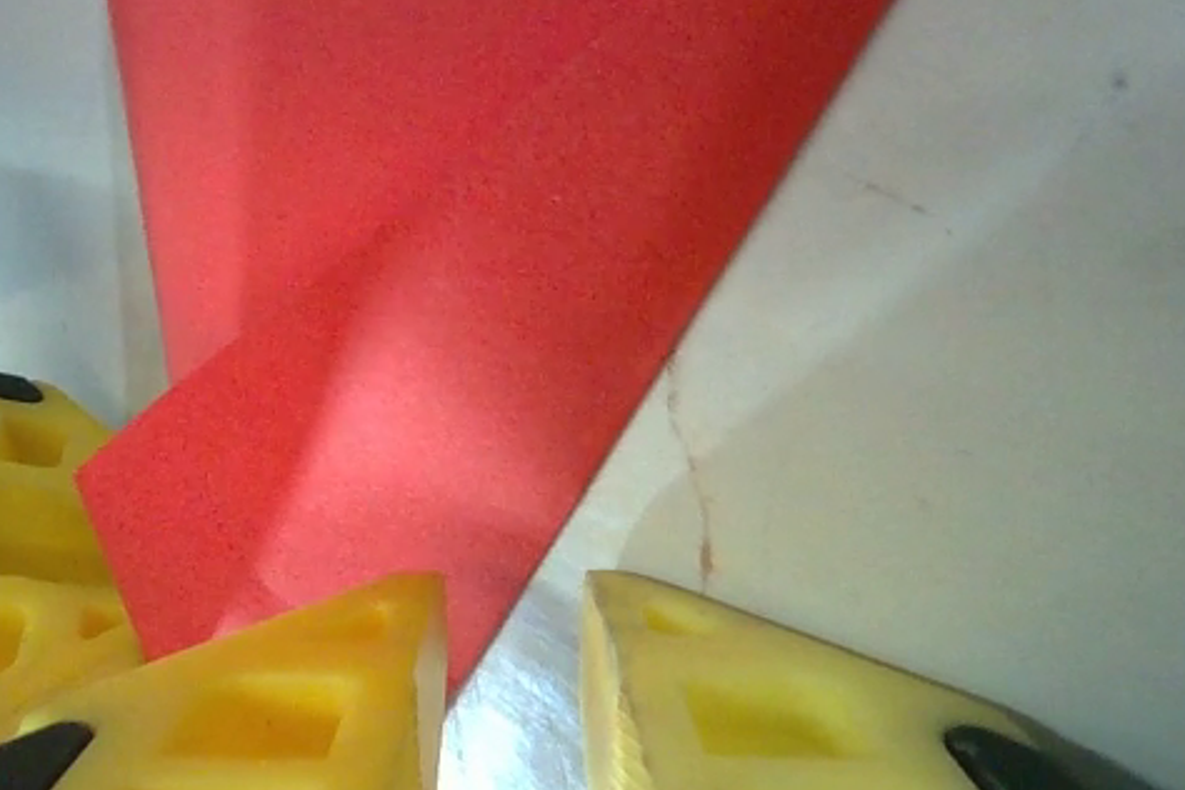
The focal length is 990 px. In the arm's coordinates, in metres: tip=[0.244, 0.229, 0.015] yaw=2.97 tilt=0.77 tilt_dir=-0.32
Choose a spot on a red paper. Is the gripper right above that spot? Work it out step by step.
Red paper: at (476, 88)
Going straight down, the gripper lands at: (546, 600)
Offset right in the image ≈ -0.008 m
Offset up in the image ≈ 0.050 m
Image right, in the arm's axes = (cos(yaw), sin(yaw)) = (cos(2.97), sin(2.97)) = (-0.985, 0.171)
Image up, in the arm's axes = (-sin(yaw), cos(yaw)) = (-0.171, -0.985)
Move = offset right × image right + offset up × image up = -0.008 × (-0.985, 0.171) + 0.050 × (-0.171, -0.985) = (-0.001, -0.051) m
Goal = tip + move = (0.244, 0.229) + (-0.001, -0.051) = (0.243, 0.178) m
Distance to move = √((-0.001)² + (-0.051)²) = 0.051 m
Lined up (within 0.02 m)? 0.051 ≥ 0.02, so no
